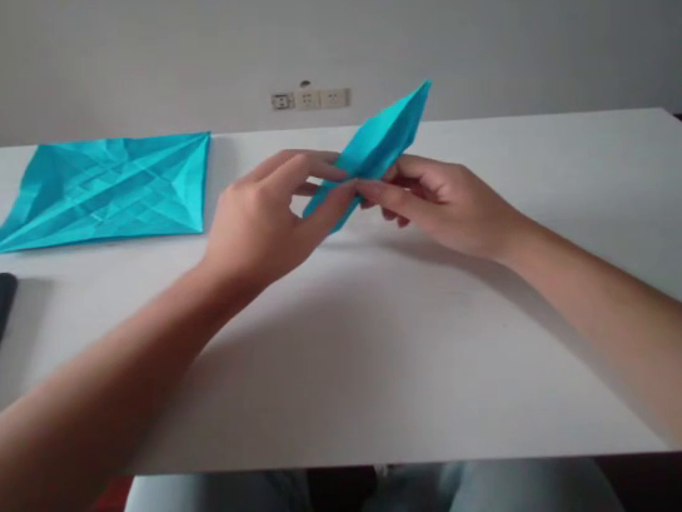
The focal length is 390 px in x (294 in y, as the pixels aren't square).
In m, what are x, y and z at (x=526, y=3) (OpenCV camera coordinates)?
(0.592, -1.061, 1.161)

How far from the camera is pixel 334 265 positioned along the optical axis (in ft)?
1.12

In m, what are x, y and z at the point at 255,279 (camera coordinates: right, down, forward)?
(-0.057, 0.019, 0.255)

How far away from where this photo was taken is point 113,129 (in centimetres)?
120.1

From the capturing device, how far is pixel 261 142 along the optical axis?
0.47 meters

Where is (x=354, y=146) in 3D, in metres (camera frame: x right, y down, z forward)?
(0.009, -0.106, 0.275)

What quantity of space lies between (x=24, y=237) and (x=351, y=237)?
0.32 metres

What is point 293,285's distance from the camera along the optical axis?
32.6 centimetres

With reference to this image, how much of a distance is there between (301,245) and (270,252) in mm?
24

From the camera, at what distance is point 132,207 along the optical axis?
1.275 feet

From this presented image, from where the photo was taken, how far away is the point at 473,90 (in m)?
1.24

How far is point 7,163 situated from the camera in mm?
426

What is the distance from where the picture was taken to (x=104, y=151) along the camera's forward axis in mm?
431

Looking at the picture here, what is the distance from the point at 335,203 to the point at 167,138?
0.32 m

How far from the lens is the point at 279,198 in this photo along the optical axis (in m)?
0.24
